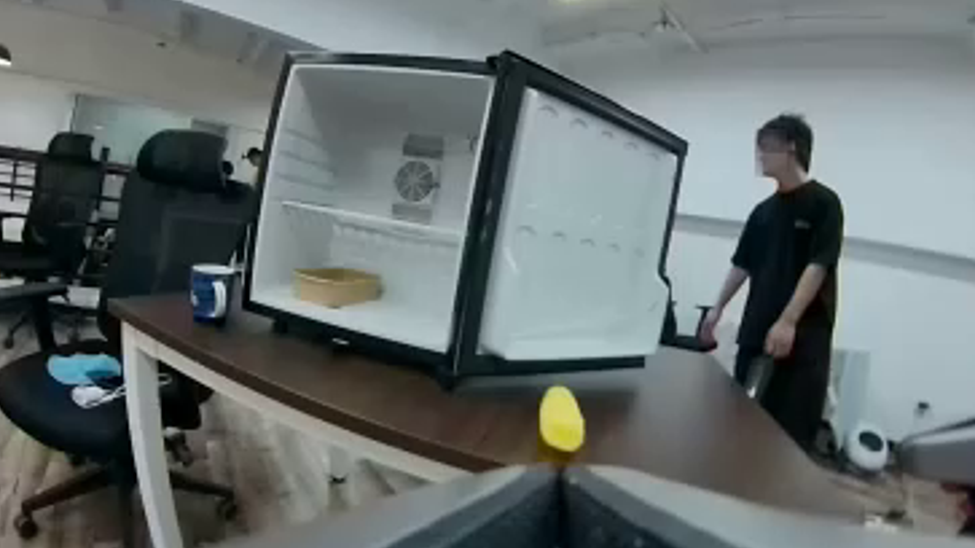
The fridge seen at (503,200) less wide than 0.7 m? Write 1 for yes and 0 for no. 1
